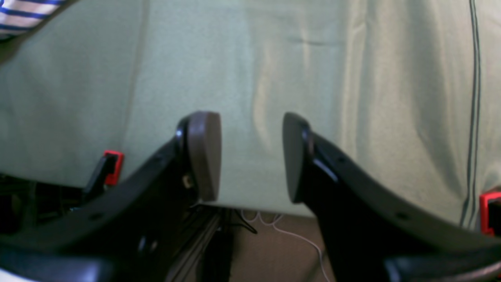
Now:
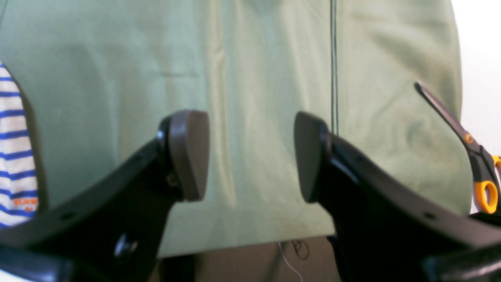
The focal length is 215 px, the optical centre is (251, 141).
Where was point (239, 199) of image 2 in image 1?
hidden
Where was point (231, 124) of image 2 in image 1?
[362, 98]
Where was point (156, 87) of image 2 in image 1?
[295, 52]
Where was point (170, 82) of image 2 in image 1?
[309, 49]
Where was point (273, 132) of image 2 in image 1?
[404, 113]
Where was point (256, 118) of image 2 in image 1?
[389, 96]
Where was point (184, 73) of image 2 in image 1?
[322, 43]
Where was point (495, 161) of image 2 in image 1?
out of view
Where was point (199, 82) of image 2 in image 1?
[336, 52]
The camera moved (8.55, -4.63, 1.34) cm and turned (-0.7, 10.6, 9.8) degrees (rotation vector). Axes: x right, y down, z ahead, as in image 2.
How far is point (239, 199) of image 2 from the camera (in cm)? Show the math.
In image 1: hidden, so can't triangulate
Depth by eye ≈ 22.4 cm
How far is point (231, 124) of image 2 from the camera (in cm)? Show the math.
In image 1: (362, 98)
Lens distortion: small
Without the rotation = (362, 98) rotated by (0.7, -10.6, -9.8) degrees = (308, 85)
Shift in x = 308 - 231 = 77 px
Pixels from centre = 308 - 251 = 57 px
Depth = (focal length * move right - pixels from centre * move ahead) / shift = (215 * 8.55 - 57 * 1.34) / 77 = (1838.25 - 76.38) / 77 = 1761.87 / 77 = 22.9 cm
